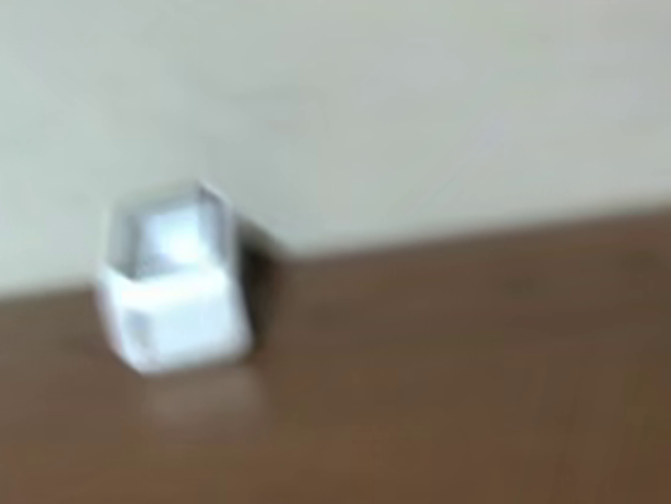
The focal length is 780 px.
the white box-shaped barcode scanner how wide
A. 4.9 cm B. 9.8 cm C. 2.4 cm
B.
